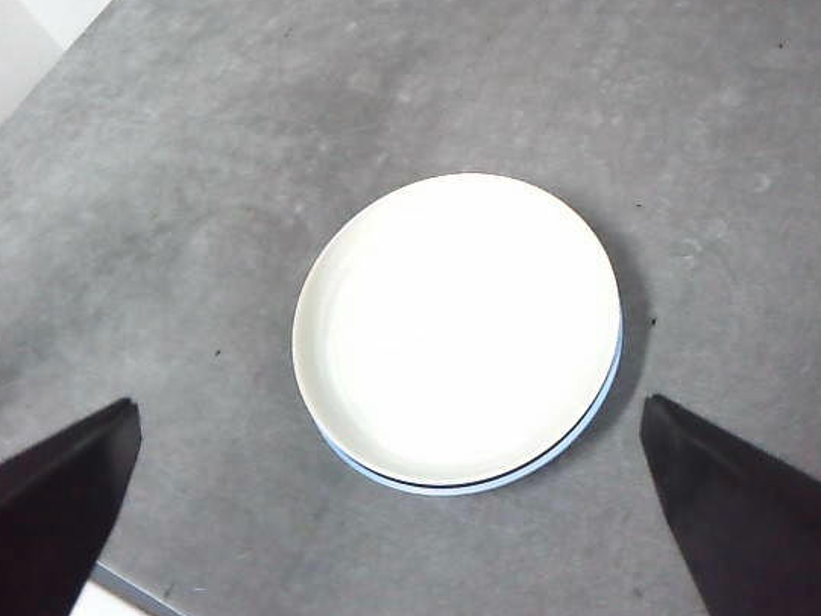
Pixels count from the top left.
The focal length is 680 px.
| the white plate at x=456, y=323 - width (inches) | 8 |
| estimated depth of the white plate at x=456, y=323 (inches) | 17 |
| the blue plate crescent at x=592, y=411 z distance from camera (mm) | 365 |
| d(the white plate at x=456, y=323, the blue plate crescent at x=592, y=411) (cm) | 11 |
